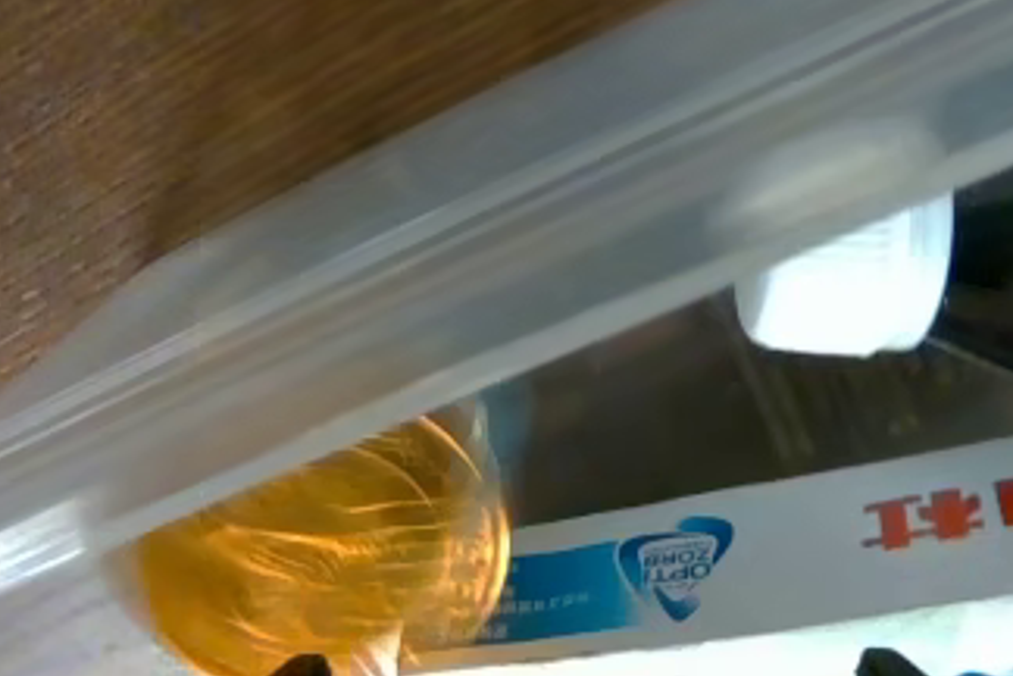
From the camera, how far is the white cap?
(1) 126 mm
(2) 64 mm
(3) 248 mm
1
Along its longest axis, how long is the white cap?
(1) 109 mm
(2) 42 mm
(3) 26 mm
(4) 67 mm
3
